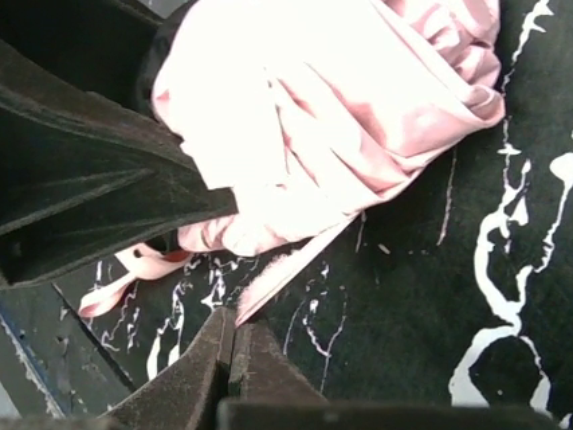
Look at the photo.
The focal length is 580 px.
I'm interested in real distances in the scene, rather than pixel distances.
* **d(the spot at pixel [329, 110], the spot at pixel [171, 71]):** 1.7 inches.
* **farther of the spot at pixel [238, 386] and the spot at pixel [329, 110]:** The spot at pixel [329, 110].
* **3D distance between the spot at pixel [270, 397] and the spot at pixel [317, 255]:** 4.6 inches.
* **Distance (the spot at pixel [426, 85], the spot at pixel [238, 386]):** 2.9 inches.
* **the spot at pixel [317, 255] camera range:** 7.8 inches.
* **camera depth of the spot at pixel [270, 397]:** 3.3 inches.
* **the spot at pixel [426, 85] range from camera:** 4.9 inches.
* **estimated depth of the spot at pixel [171, 71]:** 5.9 inches.
